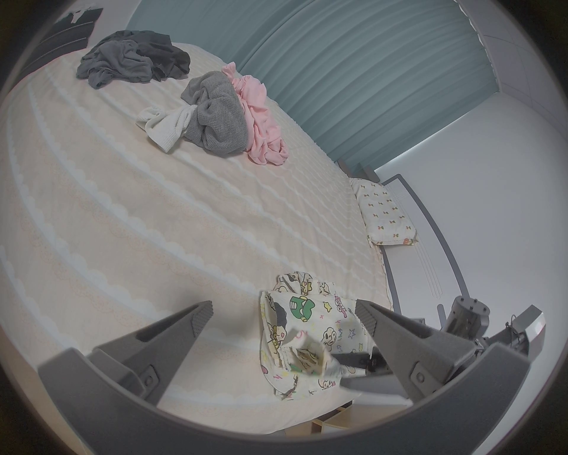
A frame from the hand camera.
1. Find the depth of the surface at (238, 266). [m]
Maybe 0.224 m.
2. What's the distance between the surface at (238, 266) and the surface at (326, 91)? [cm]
Around 155.8 cm.
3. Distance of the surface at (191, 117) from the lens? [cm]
Approximately 22.7 cm.
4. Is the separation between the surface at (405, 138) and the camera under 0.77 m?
No
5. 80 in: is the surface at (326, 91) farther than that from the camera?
No
